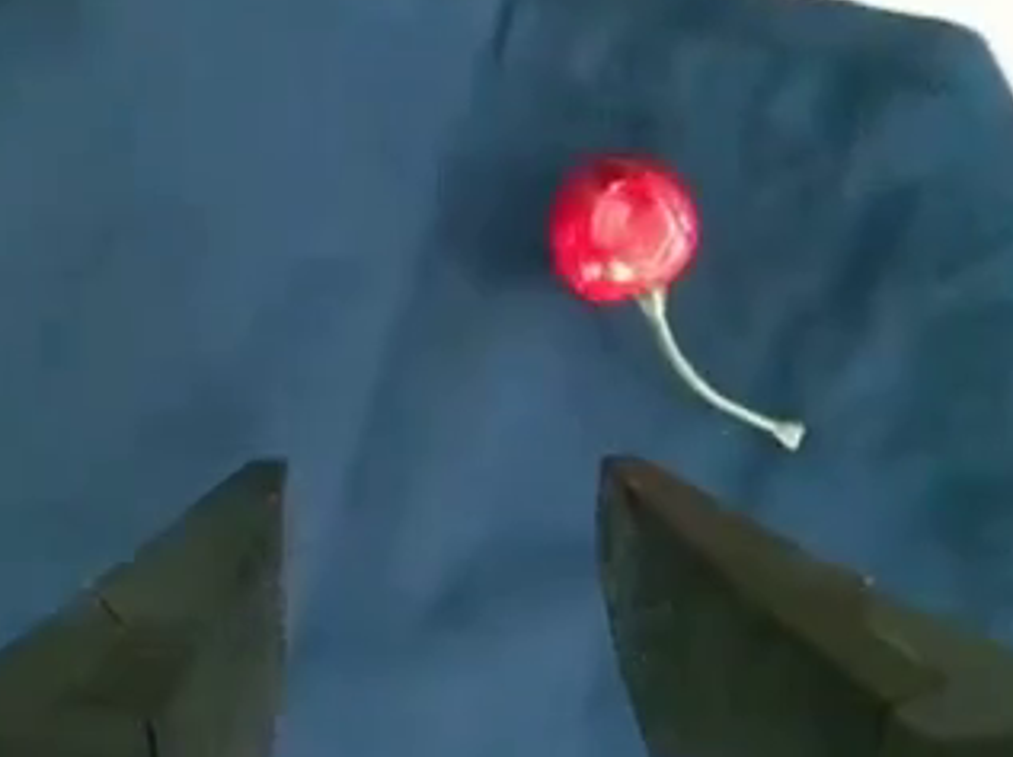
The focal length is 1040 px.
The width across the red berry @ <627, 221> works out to 2.1 cm.
